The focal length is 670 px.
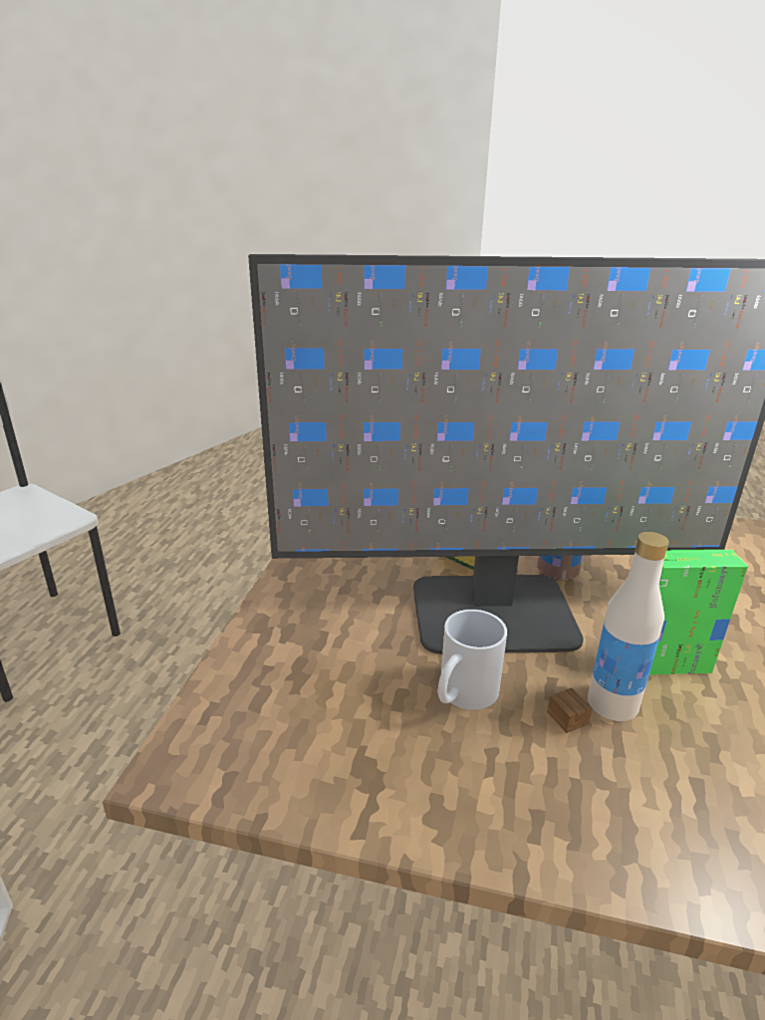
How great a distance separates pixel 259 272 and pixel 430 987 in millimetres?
1402

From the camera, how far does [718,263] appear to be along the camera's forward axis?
0.728 m

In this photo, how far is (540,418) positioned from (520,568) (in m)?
0.324

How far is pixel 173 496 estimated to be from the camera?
3.196m

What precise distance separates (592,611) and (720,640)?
0.180m

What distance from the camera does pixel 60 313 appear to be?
2790 millimetres

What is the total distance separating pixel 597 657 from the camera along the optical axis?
30.54 inches

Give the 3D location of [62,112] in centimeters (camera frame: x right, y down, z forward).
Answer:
(-123.3, -153.2, 256.6)

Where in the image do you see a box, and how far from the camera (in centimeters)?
[696,609], 80.0 centimeters

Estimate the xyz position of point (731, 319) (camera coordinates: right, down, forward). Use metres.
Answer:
(0.397, -0.217, 0.758)

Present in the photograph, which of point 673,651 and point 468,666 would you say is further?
point 673,651

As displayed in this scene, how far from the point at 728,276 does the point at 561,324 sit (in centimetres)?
18.7

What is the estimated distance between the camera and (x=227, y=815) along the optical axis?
663 mm

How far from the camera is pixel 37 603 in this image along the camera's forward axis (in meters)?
2.451

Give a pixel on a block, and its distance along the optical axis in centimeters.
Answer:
(569, 710), 75.7 centimeters

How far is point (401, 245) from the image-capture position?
181.44 inches

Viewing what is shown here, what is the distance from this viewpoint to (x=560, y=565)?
3.322 feet

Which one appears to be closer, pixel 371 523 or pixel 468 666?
pixel 468 666

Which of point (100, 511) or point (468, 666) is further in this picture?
point (100, 511)
